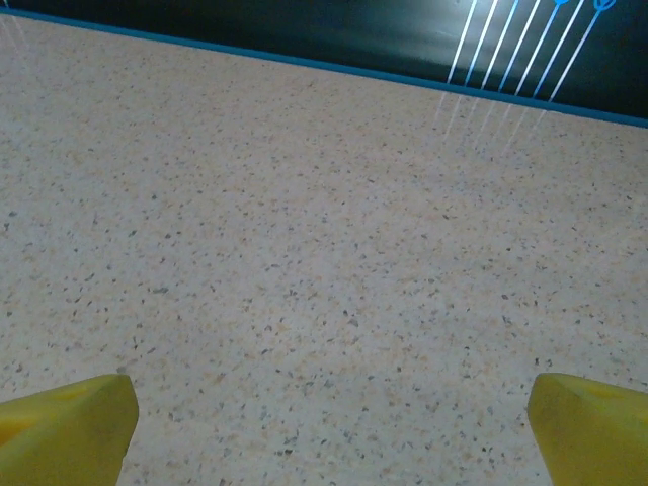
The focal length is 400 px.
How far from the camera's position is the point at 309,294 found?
21.3 centimetres

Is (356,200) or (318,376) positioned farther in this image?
(356,200)

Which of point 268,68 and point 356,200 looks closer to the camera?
point 356,200

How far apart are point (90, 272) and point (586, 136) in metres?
0.410

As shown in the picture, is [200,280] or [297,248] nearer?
[200,280]

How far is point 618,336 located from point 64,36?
521 mm

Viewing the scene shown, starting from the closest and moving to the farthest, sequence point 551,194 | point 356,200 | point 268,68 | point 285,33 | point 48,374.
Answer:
point 48,374
point 356,200
point 551,194
point 268,68
point 285,33

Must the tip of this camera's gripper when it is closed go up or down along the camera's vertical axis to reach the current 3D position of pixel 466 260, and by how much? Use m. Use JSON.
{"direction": "up", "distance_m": 0.026}

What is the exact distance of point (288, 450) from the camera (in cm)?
16.1

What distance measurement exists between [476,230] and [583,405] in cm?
19.6

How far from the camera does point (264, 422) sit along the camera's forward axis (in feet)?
0.548

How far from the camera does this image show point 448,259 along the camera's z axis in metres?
0.240

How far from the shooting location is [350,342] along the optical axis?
196 mm

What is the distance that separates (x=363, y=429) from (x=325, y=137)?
0.221 meters

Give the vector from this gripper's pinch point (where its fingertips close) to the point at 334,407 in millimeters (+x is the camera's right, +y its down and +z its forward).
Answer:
(3, 36, 81)

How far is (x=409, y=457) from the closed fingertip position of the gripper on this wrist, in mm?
94

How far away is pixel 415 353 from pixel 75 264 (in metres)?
0.184

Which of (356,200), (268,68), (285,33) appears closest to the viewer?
(356,200)

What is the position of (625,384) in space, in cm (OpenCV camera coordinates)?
(14.9, 6.8, 19.5)

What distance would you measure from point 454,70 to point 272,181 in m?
0.265

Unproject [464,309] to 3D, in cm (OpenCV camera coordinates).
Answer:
(7.6, 3.4, 21.6)

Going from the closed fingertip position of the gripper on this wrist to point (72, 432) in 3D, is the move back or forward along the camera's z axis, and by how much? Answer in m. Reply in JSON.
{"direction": "back", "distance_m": 0.020}

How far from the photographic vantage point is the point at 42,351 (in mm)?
178

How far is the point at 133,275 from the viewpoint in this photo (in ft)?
0.688

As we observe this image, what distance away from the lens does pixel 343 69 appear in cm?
41.4

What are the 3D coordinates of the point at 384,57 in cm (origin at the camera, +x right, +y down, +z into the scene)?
(6.2, -20.1, 41.8)

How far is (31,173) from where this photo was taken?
0.254 meters
